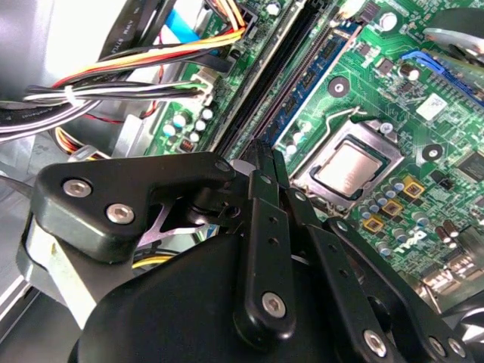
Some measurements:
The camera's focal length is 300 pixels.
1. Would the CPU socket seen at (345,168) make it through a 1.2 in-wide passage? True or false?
False.
